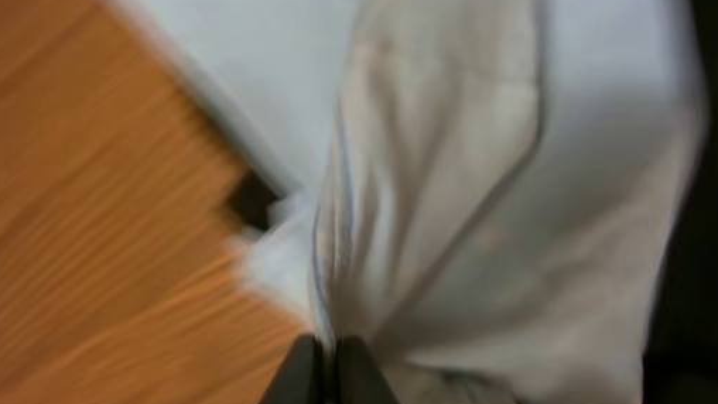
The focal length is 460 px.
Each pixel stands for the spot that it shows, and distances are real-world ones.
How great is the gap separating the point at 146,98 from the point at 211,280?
0.141 meters

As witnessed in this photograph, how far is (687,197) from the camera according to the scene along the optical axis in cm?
23.5

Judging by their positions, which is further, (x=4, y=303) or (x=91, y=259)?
(x=4, y=303)

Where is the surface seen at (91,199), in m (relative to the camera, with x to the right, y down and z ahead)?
(-0.209, -0.002, 0.343)

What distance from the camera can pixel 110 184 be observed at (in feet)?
1.106

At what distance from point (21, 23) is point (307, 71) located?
248mm

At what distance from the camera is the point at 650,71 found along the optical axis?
0.229 metres

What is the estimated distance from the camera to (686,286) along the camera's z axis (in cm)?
23.9

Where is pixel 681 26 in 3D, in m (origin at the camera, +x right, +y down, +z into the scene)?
(0.153, -0.084, 0.225)

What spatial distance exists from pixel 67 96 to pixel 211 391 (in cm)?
25.2

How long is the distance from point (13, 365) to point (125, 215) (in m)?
0.189

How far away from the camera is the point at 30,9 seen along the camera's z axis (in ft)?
1.103

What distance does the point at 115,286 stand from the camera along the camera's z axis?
34.8 cm

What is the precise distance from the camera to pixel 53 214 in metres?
0.354

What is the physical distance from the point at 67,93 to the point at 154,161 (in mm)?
95

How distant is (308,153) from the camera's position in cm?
29.3

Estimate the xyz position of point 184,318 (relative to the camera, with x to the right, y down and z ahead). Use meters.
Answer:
(-0.131, 0.087, 0.336)

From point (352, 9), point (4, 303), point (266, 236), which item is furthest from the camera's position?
point (4, 303)

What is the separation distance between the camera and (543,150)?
0.768 ft

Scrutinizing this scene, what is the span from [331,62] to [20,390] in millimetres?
392

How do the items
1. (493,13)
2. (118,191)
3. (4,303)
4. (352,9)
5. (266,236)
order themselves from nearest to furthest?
(493,13) → (352,9) → (266,236) → (118,191) → (4,303)

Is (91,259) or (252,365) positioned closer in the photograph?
(252,365)

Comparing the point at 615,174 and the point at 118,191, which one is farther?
the point at 118,191
